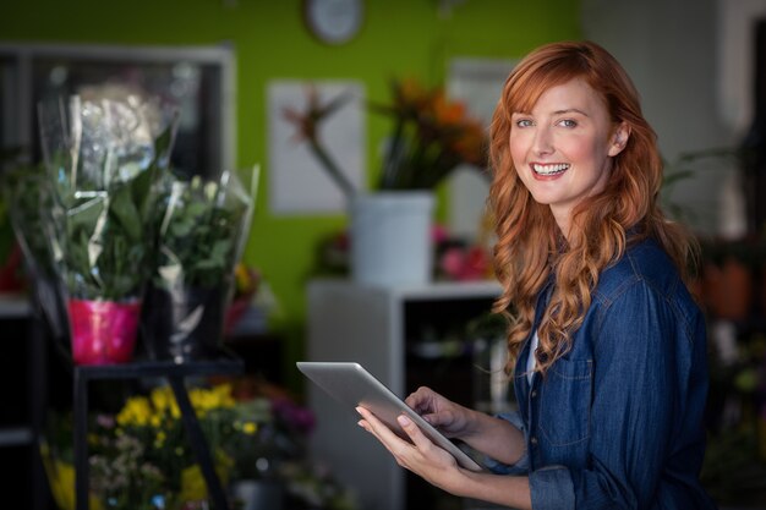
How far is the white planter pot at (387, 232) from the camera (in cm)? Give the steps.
Edges: (392, 191), (392, 286)
True size ≈ 32.7 cm
Size in pixels = 286 - 191 = 95 px
Focal length ≈ 1220 px
Distance = focal length · true size / size in pixels = 1220 · 32.7 / 95 = 419.9 cm
